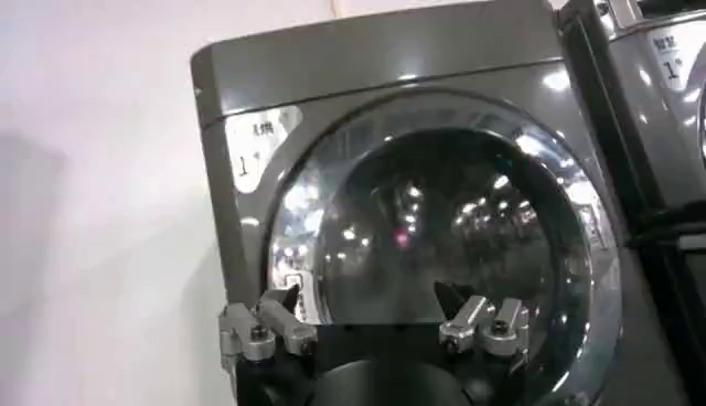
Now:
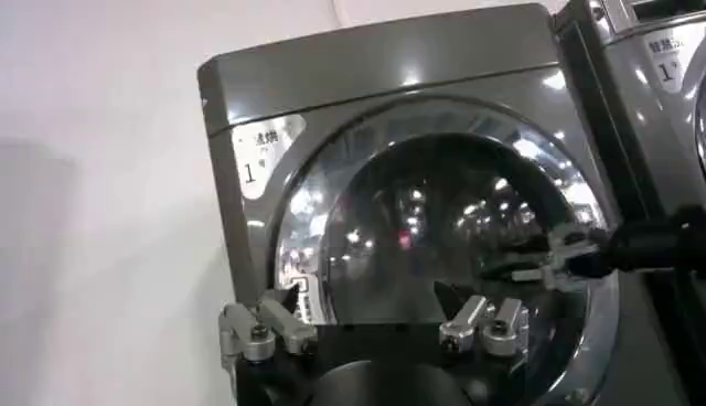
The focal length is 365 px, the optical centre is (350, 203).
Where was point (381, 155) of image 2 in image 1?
[378, 149]
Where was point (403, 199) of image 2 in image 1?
[401, 195]
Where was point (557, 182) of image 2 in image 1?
[559, 180]
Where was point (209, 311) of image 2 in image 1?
[202, 308]
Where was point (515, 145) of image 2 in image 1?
[517, 141]
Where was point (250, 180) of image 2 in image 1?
[244, 173]
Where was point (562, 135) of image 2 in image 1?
[565, 132]
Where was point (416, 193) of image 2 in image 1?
[414, 190]
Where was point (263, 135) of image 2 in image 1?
[257, 126]
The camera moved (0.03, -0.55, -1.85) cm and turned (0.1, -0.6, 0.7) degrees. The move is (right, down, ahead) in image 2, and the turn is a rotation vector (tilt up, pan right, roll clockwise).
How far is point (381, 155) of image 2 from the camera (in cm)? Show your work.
In image 1: (378, 149)
Lens distortion: small
Without the rotation = (378, 149) rotated by (-0.1, 0.6, -0.7) degrees = (381, 149)
Disparity in y = 149 − 155 = -6 px, too small to triangulate
Estimated depth ≈ 57.0 cm
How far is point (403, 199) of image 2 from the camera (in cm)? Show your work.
In image 1: (401, 195)
Lens distortion: small
Without the rotation = (401, 195) rotated by (-0.1, 0.6, -0.7) degrees = (405, 195)
Disparity in y = 195 − 199 = -4 px, too small to triangulate
Estimated depth ≈ 60.1 cm
